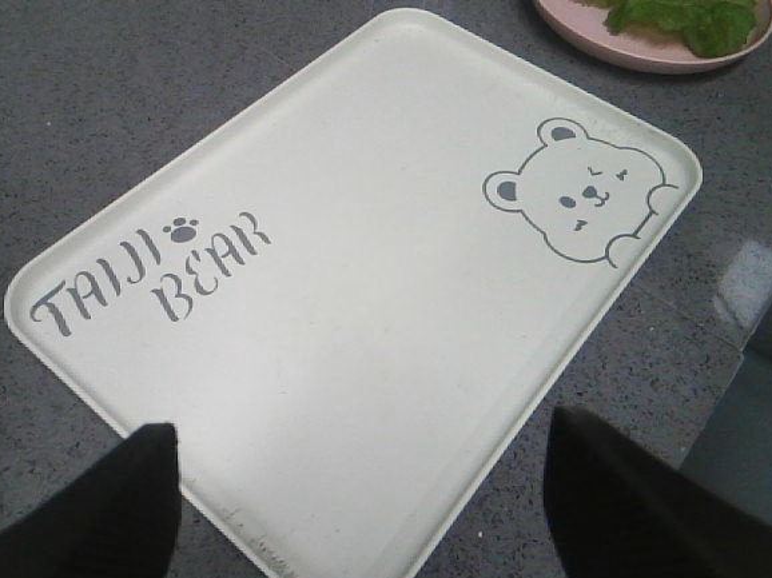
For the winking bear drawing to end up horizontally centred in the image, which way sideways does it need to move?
Left.
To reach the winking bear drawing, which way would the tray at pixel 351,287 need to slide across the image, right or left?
Right.
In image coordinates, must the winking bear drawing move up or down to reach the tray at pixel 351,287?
Down.
